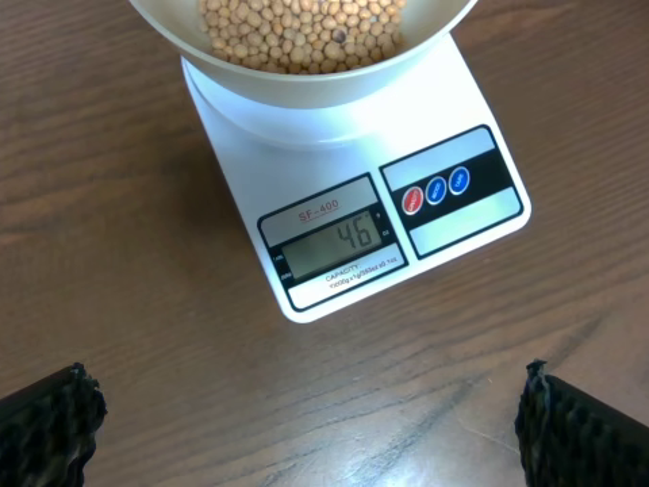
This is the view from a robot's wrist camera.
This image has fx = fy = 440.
### is the spot at (314, 306) behind the spot at (605, 455) depth-wise
Yes.

### Could you estimate how far the spot at (379, 344) is from the camera?
252 millimeters.

### How far does the camera sit from the spot at (154, 392)?
242 millimeters.

